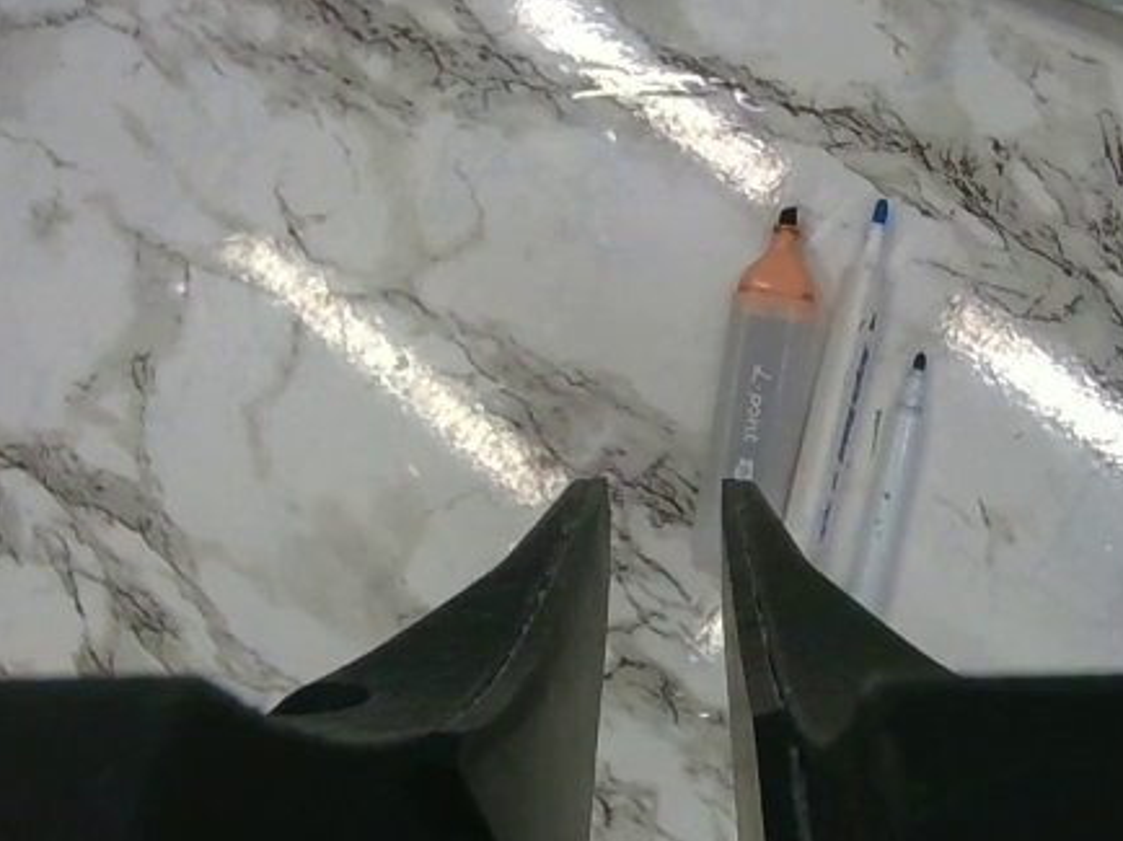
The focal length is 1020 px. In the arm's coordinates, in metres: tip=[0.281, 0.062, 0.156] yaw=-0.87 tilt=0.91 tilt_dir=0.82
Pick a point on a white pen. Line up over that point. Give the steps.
White pen: pixel (834, 415)
Where the gripper would land: (758, 457)
Offset right in the image ≈ 0.020 m
Offset up in the image ≈ 0.010 m
Image right, in the arm's axes = (cos(yaw), sin(yaw)) = (cos(-0.87), sin(-0.87)) = (0.645, -0.764)
Image up, in the arm's axes = (-sin(yaw), cos(yaw)) = (0.764, 0.645)
Move = offset right × image right + offset up × image up = 0.020 × (0.645, -0.764) + 0.010 × (0.764, 0.645) = (0.021, -0.009) m
Target = tip + move = (0.281, 0.062) + (0.021, -0.009) = (0.302, 0.053) m
Length of the move = √(0.021² + (-0.009)²) = 0.023 m
Already lined up (within 0.02 m)? 0.023 ≥ 0.02, so no
